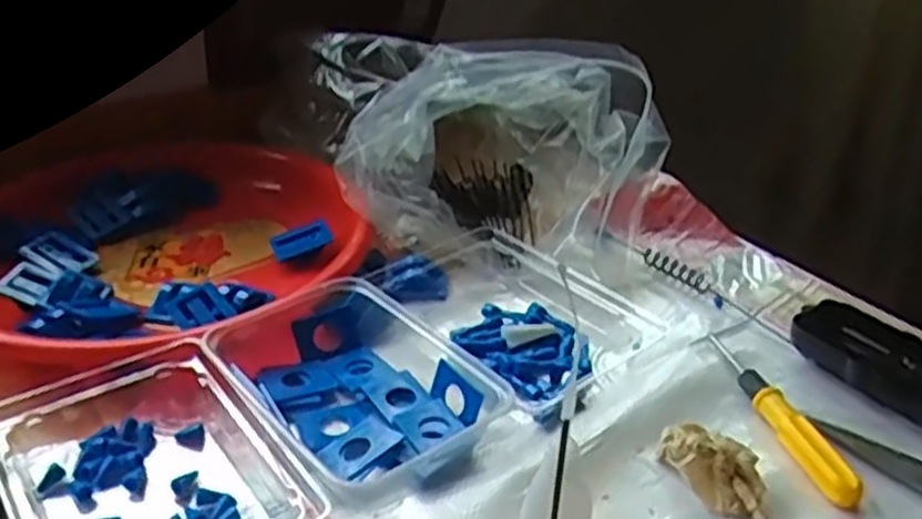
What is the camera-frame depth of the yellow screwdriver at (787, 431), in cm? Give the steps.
Edges: (710, 333), (856, 509)
Actual span across the view ≈ 12.9 cm
Span in the image = √((856 - 710)² + (509 - 333)²) = 229 px
Focal length ≈ 850 px
Depth = focal length · actual span / span in the image = 850 · 12.9 / 229 = 47.9 cm
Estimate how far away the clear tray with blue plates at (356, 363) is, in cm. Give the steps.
Edges: (258, 310), (416, 487)
Actual span across the view ≈ 13.5 cm
Span in the image = √((416 - 258)² + (487 - 310)²) = 237 px
Depth = focal length · actual span / span in the image = 850 · 13.5 / 237 = 48.4 cm
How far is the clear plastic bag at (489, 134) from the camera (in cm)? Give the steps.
Edges: (310, 122), (666, 134)
Actual span across the view ≈ 28.3 cm
Span in the image = √((666 - 310)² + (134 - 122)²) = 356 px
Depth = focal length · actual span / span in the image = 850 · 28.3 / 356 = 67.6 cm
